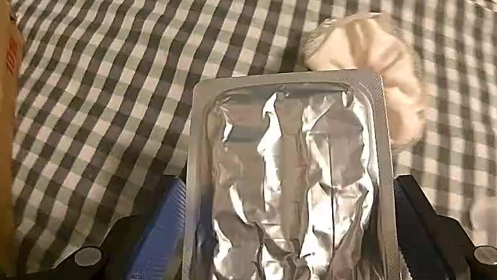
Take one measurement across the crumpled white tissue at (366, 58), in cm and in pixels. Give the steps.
Real span ≈ 8.2 cm
Endpoints: (326, 19), (424, 116)
Apparent span = √((424 - 326)² + (116 - 19)²) = 138 px
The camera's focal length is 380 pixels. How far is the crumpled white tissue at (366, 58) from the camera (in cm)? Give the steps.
Distance = focal length × real span / apparent span = 380 × 8.2 / 138 = 22.6 cm
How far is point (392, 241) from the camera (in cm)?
10.3
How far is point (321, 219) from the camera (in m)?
0.103
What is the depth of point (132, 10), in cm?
26.0
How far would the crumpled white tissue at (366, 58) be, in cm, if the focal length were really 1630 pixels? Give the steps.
Distance = focal length × real span / apparent span = 1630 × 8.2 / 138 = 96.9 cm
